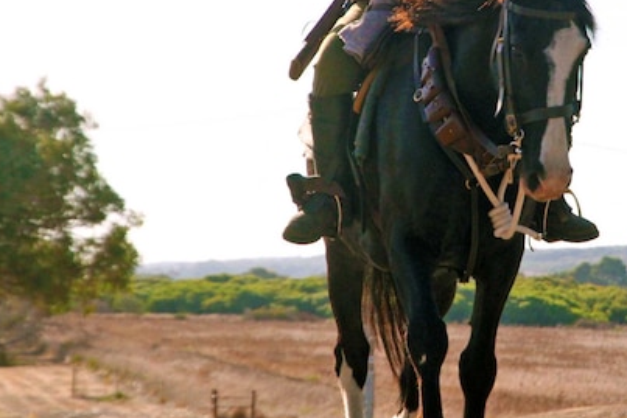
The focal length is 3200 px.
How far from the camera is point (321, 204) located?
1599 cm

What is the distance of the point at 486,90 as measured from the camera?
46.1ft

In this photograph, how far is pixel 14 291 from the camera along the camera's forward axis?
54.7 metres

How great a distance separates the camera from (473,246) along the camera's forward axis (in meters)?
14.3

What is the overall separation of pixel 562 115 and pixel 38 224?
42.5 metres

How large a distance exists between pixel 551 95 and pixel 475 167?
858 mm

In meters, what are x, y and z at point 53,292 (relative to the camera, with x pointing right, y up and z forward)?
(-4.38, -1.42, 54.35)

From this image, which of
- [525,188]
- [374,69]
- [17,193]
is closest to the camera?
[525,188]

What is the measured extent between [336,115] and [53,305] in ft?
129

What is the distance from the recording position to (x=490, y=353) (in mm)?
15048

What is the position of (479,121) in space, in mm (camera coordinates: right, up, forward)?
(729, 381, 14008)

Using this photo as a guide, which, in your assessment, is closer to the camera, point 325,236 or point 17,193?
point 325,236

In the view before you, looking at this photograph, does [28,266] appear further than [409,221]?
Yes

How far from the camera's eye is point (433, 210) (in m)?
14.2

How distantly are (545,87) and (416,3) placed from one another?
5.26ft

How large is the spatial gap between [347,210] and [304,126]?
1448 mm

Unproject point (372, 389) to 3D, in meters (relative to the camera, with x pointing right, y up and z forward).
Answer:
(1.32, -4.04, 71.76)

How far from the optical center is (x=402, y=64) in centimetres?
1510

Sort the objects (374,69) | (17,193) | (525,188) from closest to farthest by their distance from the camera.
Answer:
(525,188)
(374,69)
(17,193)

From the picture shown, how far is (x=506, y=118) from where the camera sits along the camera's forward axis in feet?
43.5

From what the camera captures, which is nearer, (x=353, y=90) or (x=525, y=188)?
(x=525, y=188)

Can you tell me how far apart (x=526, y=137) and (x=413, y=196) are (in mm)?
1147

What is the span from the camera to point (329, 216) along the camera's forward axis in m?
16.0
